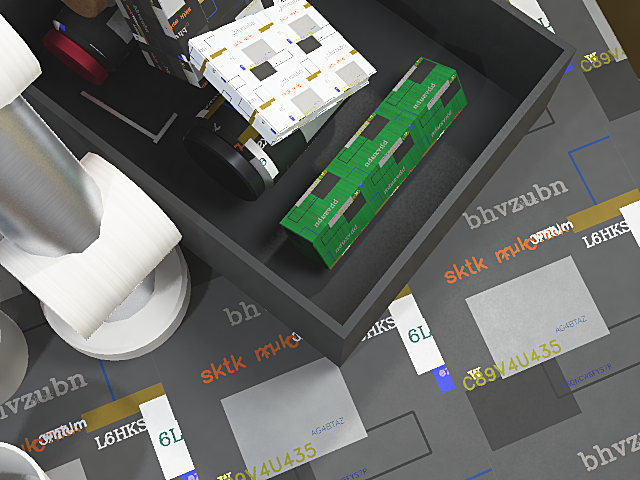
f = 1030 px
Operator: What is the distance between the camera and the box at x=374, y=162 (m)? Answer in a sentence.
Robot: That's 0.852 m.
Operator: i need the depth for the spot at pixel x=25, y=22
(Unit: m) Answer in a sentence.
Robot: It's about 0.886 m away.
Operator: camera to the jar at x=91, y=42 distance pls
(Unit: m) Answer in a sentence.
Robot: That's 0.874 m.
Operator: Give me the depth of the hex key at x=130, y=122. (Unit: m) Tell me briefly.
Robot: Approximately 0.914 m.
Operator: Kindly provide the distance between the jar at x=91, y=42 and the box at x=374, y=162. (Unit: m) Tell me briefly.
Robot: 0.262 m
Operator: Estimate how far from the lens the spot at pixel x=483, y=17 is. (Unit: m) Answer in a sentence.
Robot: That's 0.857 m.
Operator: I want to know how far the spot at pixel x=500, y=106 is from the camera. (Unit: m) Tell me briefly.
Robot: 0.928 m, roughly.
Operator: Which is at less depth: the spot at pixel x=220, y=239 or the spot at pixel x=303, y=266? Answer in a sentence.
Robot: The nearer one is the spot at pixel x=220, y=239.
